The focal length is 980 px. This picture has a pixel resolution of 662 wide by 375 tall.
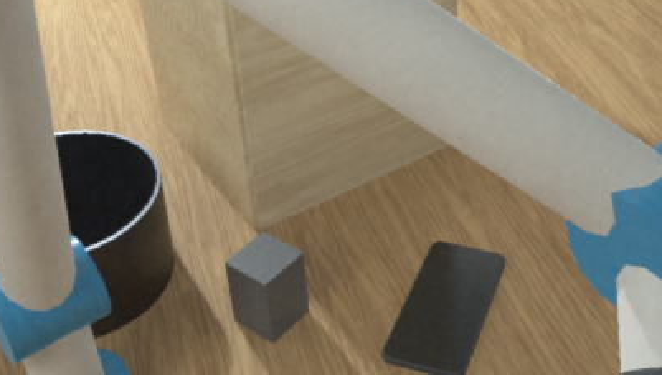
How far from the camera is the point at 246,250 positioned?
81.7cm

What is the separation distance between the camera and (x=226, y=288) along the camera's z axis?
0.881m

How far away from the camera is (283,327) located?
32.68 inches

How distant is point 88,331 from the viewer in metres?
0.728

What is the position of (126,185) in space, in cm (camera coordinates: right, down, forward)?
(-18.7, -0.3, 93.8)

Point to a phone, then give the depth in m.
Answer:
(444, 311), 0.829 m

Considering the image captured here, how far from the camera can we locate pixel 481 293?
842mm

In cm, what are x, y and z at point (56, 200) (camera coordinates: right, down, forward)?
(-16.2, 0.7, 60.9)

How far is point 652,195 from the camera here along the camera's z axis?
0.410 m

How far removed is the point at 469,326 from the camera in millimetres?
814

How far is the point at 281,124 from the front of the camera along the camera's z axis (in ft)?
2.888

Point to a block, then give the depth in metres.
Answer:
(268, 286), 0.789 metres
